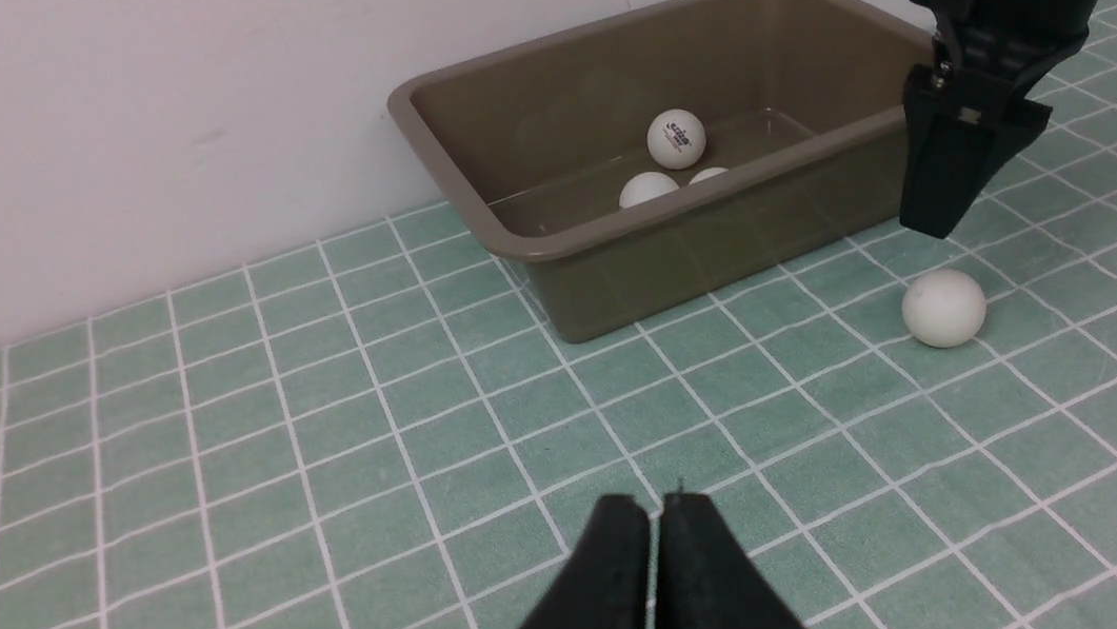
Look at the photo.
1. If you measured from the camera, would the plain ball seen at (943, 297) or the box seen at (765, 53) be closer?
The plain ball
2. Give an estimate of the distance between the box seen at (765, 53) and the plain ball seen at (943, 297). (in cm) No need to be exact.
29cm
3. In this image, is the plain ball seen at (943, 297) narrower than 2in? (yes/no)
Yes
